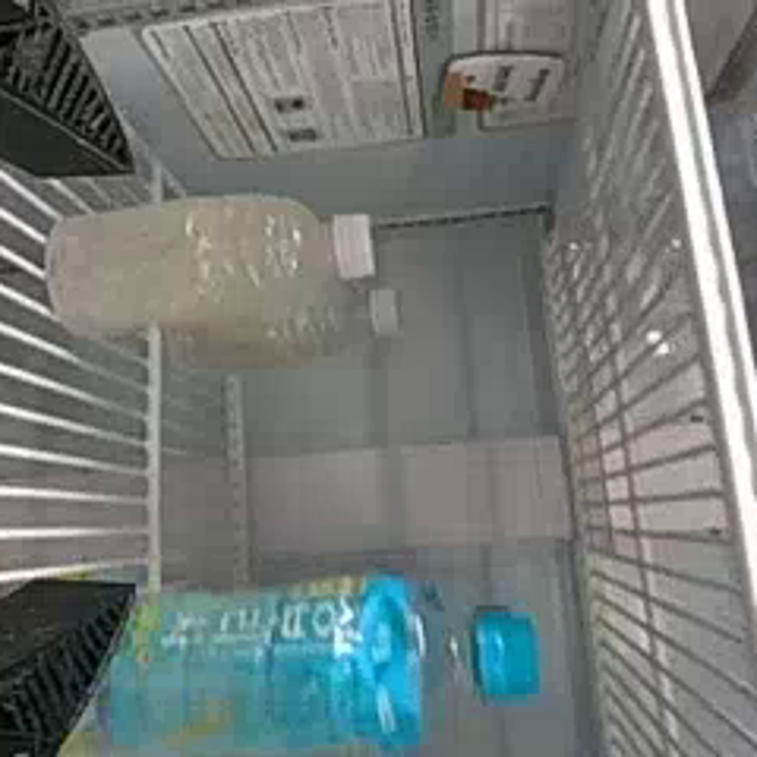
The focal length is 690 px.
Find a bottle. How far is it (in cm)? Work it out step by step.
Location: (216, 263)
Opposite edges: (48, 268), (373, 262)
Size in pixels = √((373 − 48)² + (268 − 262)²) = 325 px
Actual size ≈ 15.7 cm
Depth = focal length × actual size ÷ size in pixels = 690 × 15.7 ÷ 325 = 33.3 cm
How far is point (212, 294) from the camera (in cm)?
32.0
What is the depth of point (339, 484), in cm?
57.2
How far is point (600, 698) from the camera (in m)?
0.51
